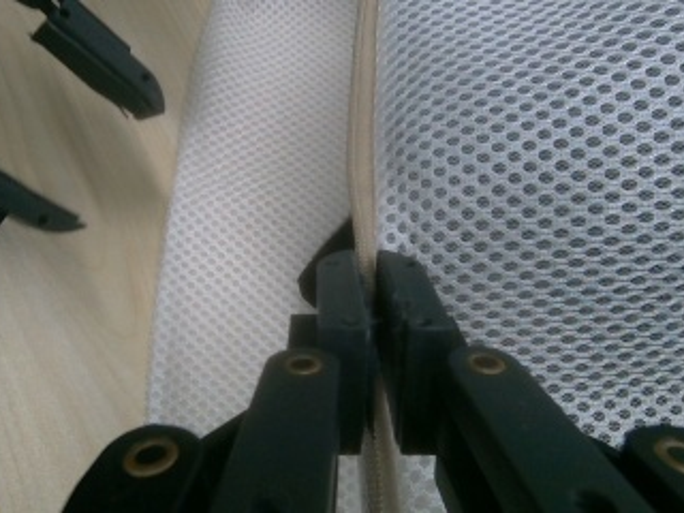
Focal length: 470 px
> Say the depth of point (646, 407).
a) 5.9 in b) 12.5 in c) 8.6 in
a
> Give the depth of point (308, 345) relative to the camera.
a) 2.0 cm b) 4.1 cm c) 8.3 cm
c
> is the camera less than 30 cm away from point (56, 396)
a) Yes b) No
a
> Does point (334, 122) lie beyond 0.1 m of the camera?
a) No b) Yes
b
